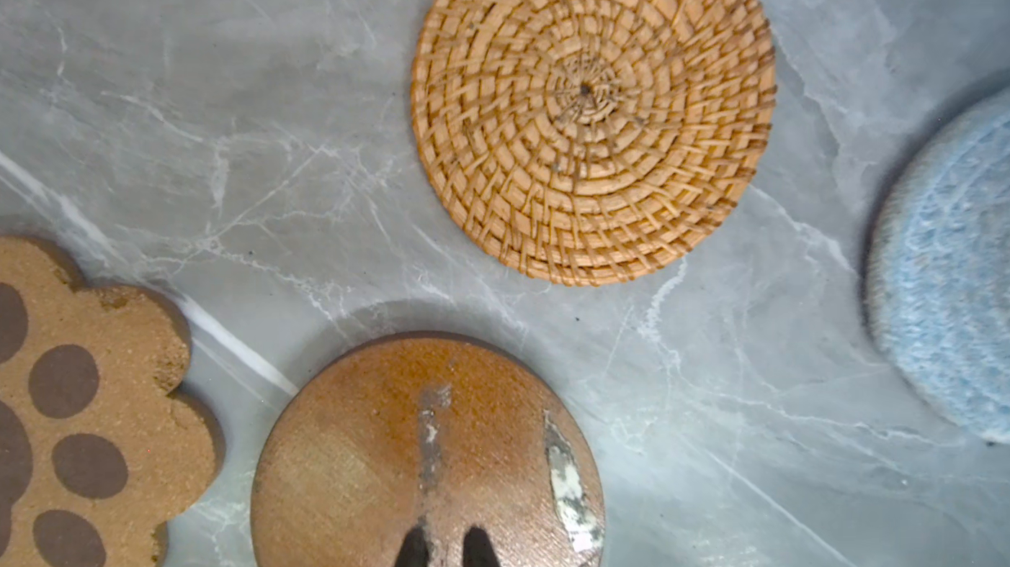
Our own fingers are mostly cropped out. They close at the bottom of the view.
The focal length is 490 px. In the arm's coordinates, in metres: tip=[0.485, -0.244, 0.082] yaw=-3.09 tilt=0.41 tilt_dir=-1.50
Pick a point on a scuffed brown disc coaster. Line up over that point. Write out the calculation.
Scuffed brown disc coaster: at (427, 432)
Where the gripper would land: (442, 452)
Offset right in the image ≈ -0.005 m
Offset up in the image ≈ 0.006 m
Image right, in the arm's axes = (cos(yaw), sin(yaw)) = (cos(-3.09), sin(-3.09)) = (-0.999, -0.052)
Image up, in the arm's axes = (-sin(yaw), cos(yaw)) = (0.052, -0.999)
Move = offset right × image right + offset up × image up = -0.005 × (-0.999, -0.052) + 0.006 × (0.052, -0.999) = (0.005, -0.006) m
Goal = tip + move = (0.485, -0.244) + (0.005, -0.006) = (0.490, -0.250) m
Distance to move = √(0.005² + (-0.006)²) = 0.008 m
Lined up already (within 0.02 m)? 0.008 < 0.02, so yes
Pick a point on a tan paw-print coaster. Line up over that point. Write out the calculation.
Tan paw-print coaster: at (24, 453)
Where the gripper would land: (442, 452)
Offset right in the image ≈ -0.133 m
Offset up in the image ≈ -0.003 m
Image right, in the arm's axes = (cos(yaw), sin(yaw)) = (cos(-3.09), sin(-3.09)) = (-0.999, -0.052)
Image up, in the arm's axes = (-sin(yaw), cos(yaw)) = (0.052, -0.999)
Move = offset right × image right + offset up × image up = -0.133 × (-0.999, -0.052) + (-0.003) × (0.052, -0.999) = (0.133, 0.010) m
Goal = tip + move = (0.485, -0.244) + (0.133, 0.010) = (0.618, -0.234) m
Distance to move = √(0.133² + 0.010²) = 0.133 m
Lined up already (within 0.02 m)? 0.133 ≥ 0.02, so no
